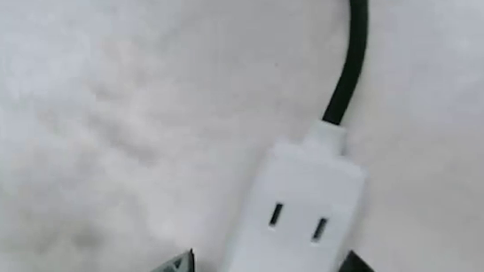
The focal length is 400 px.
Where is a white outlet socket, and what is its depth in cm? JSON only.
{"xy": [288, 244], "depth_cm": 12.4}
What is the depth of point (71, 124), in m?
0.132
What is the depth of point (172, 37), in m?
0.120
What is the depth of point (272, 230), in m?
0.124
